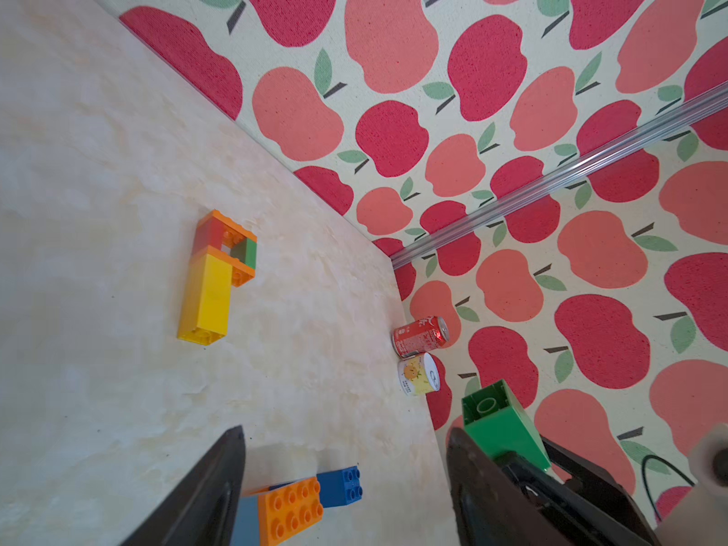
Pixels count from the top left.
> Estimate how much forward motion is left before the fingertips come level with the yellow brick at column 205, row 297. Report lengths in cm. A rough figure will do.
The forward offset of the yellow brick at column 205, row 297 from the gripper's fingertips along the tool axis is 19 centimeters.
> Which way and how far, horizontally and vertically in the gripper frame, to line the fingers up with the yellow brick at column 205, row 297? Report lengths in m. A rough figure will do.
To line the gripper up with the yellow brick at column 205, row 297 in its own frame, it should move 0.13 meters left and 0.07 meters down.
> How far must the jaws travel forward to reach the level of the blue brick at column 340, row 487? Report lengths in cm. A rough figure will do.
Only counting the approach direction, the blue brick at column 340, row 487 is forward of the fingertip plane by 14 centimeters.
